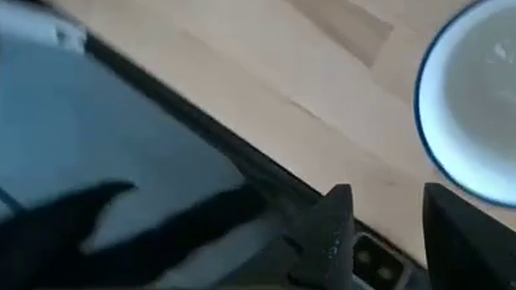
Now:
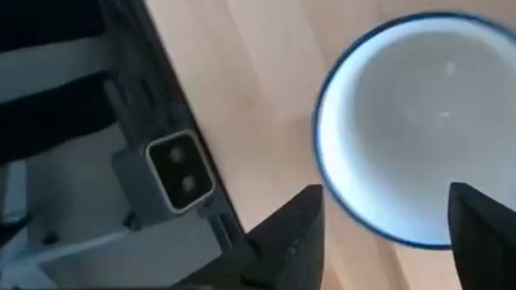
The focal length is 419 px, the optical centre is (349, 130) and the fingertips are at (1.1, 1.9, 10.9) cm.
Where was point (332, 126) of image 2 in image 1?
[441, 143]
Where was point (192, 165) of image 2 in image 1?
[378, 256]
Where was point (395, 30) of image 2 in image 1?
[444, 42]
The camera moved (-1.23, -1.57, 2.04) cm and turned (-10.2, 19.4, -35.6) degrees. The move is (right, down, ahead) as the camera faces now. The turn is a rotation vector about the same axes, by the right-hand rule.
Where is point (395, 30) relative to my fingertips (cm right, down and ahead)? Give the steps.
Same point in image 1: (444, 42)
Lens distortion: small
Corrected for the turn = (444, 42) rotated by (10.2, -19.4, 35.6) degrees = (366, 0)
Shift in y = 0 − 30 = -30 px
Pixels from centre = 0 − 130 = -130 px
Depth = (focal length × move down − pixels from centre × move ahead) ÷ shift = (419 × (-1.57) − (-130) × 2.04) ÷ (-30) = (-657.83 − (-265.2)) ÷ (-30) = -392.63 ÷ (-30) = 13.1 cm
Right of the camera = (x − centre x) × depth ÷ focal length = (395 − 349) × 13.1 ÷ 419 = 1.4 cm
Down from the camera = (y − centre y) × depth ÷ focal length = (30 − 130) × 13.1 ÷ 419 = -3.1 cm
From the fingertips = (right, down, depth) − fingertips = (1.4, -3.1, 13.1) − (1.1, 1.9, 10.9) = (0.3, -5.0, 2.2) cm
Between the fingers? no
